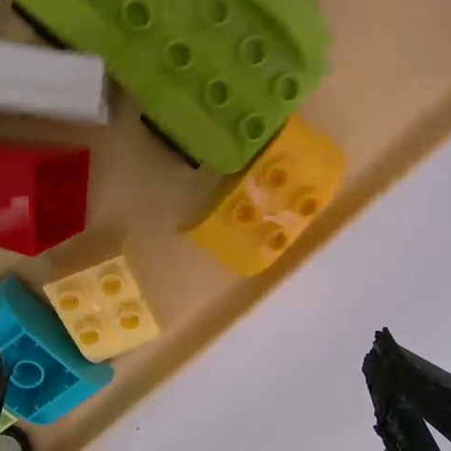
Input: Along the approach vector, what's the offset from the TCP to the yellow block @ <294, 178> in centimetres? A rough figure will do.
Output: 6
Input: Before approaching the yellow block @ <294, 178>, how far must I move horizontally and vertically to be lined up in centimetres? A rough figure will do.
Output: right: 4; up: 3
